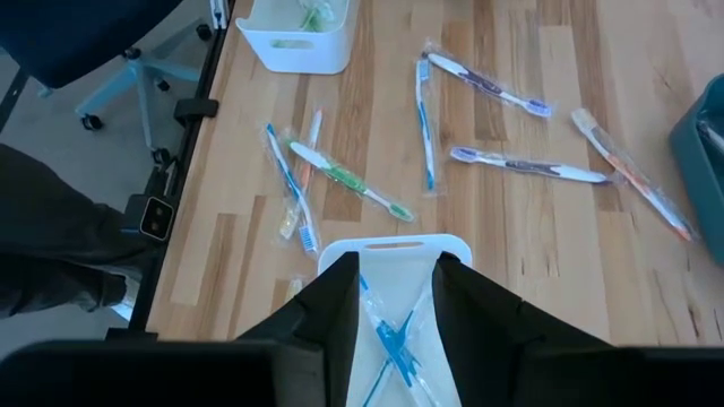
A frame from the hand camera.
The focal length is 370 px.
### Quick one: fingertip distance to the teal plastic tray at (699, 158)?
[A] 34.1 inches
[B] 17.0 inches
B

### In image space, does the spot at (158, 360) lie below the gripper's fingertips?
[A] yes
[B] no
A

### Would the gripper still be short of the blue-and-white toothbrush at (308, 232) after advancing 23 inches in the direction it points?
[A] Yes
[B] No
B

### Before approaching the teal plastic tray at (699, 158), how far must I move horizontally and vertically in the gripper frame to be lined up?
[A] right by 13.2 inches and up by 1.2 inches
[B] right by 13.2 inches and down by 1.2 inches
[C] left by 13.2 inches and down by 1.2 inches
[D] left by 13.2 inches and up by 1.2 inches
B

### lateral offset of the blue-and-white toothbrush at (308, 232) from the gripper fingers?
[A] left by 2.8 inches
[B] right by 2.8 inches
A

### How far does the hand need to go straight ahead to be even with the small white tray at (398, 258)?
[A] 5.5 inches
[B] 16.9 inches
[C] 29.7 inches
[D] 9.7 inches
D

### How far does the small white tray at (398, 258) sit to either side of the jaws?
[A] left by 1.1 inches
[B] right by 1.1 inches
B

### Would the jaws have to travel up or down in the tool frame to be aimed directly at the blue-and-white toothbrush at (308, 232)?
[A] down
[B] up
A

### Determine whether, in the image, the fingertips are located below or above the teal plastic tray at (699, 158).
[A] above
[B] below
B

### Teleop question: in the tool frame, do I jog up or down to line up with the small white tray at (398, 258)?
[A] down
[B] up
A

